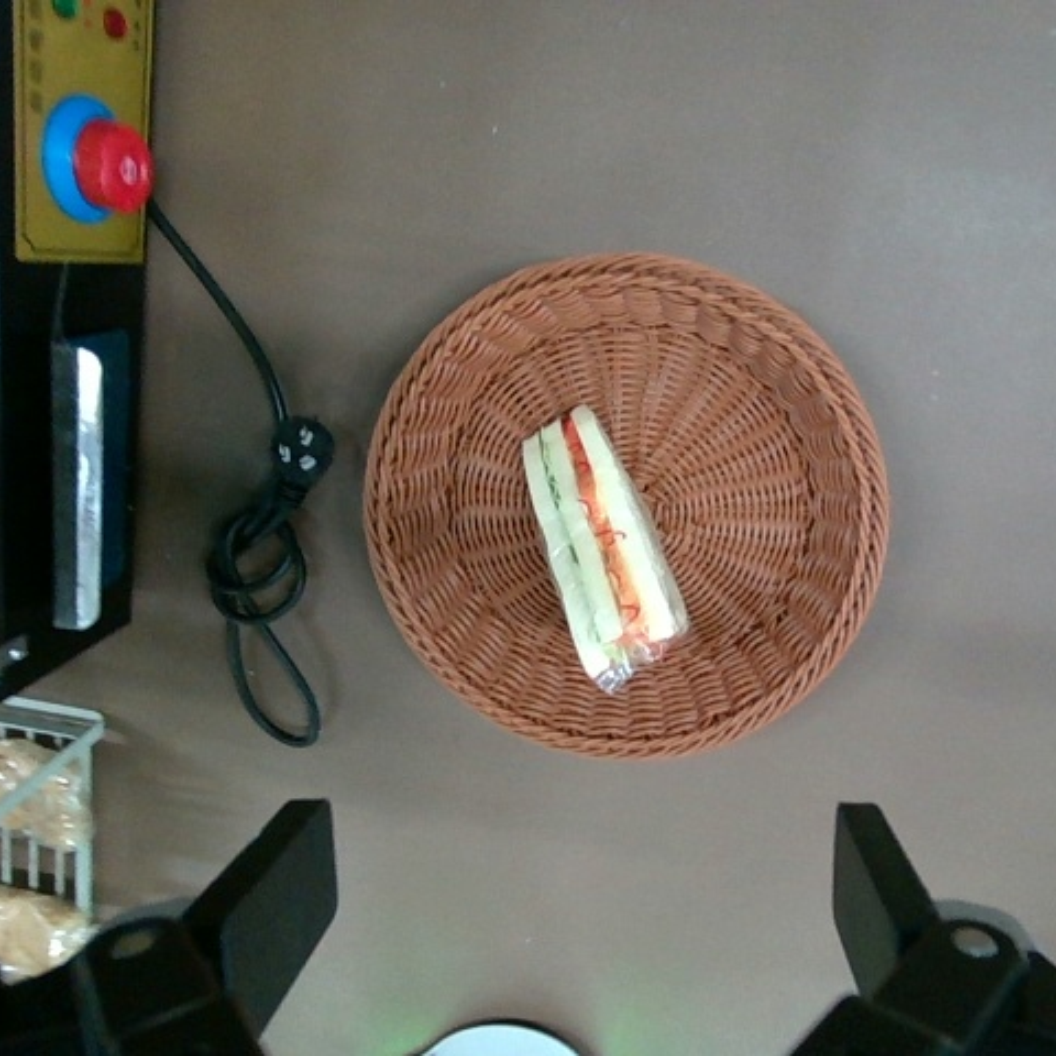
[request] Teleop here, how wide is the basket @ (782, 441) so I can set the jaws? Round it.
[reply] 11 inches
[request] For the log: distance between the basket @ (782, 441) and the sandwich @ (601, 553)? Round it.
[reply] 5 inches
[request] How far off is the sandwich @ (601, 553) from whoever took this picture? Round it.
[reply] 17 inches
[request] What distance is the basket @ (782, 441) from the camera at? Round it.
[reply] 20 inches
